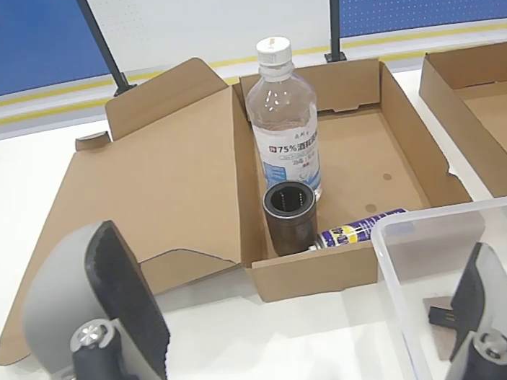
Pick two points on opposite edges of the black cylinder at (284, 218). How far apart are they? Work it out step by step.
Real size ≈ 4.8 cm
Opposite edges: (266, 222), (316, 212)
Size in pixels = √((316 - 266)² + (222 - 212)²) = 51 px
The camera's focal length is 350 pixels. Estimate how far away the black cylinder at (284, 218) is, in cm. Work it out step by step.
Depth = focal length · real size / size in pixels = 350 · 4.8 / 51 = 32.9 cm
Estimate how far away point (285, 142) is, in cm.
32.9
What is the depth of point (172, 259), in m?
0.270
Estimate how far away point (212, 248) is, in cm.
31.1
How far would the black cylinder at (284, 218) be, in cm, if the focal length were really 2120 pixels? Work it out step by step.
Depth = focal length · real size / size in pixels = 2120 · 4.8 / 51 = 199.5 cm
